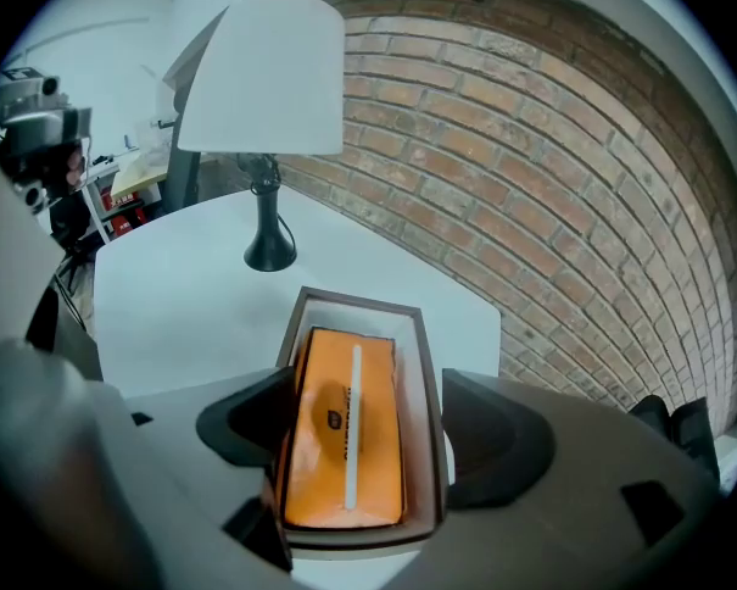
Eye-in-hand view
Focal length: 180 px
what depth is the dark brown open-topped container at
[centimeters]
It may not be in the frame, in which case answer 'none'. -> Around 13.7 cm
Camera-to-point at (x=423, y=199) range? [centimeters] -> Around 37.9 cm
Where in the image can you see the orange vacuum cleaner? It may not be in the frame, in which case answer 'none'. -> none
